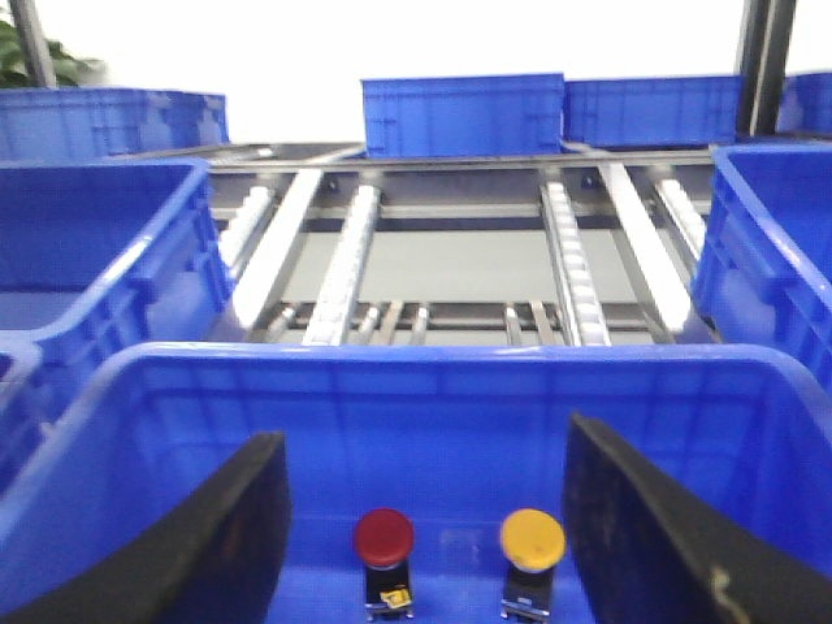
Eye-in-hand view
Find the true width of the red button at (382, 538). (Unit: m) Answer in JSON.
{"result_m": 0.037}
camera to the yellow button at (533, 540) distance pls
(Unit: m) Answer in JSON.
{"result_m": 0.387}
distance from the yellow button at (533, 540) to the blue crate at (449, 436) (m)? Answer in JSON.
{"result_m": 0.086}
